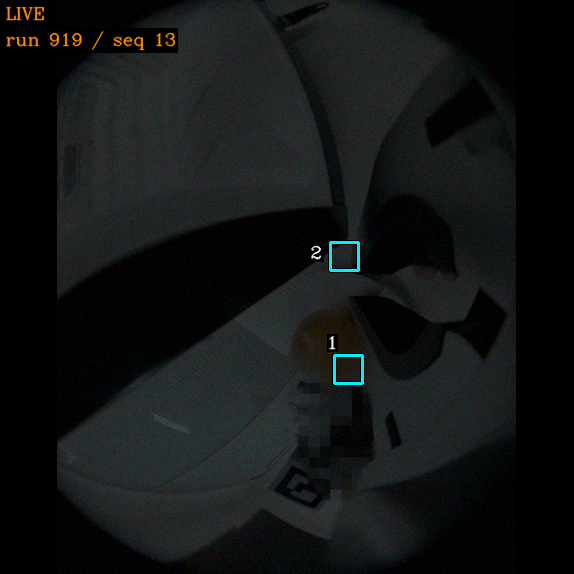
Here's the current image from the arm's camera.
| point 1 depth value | 10.8 centimetres. |
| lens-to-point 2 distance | 10.6 centimetres. |
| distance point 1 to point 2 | 10.5 centimetres. |
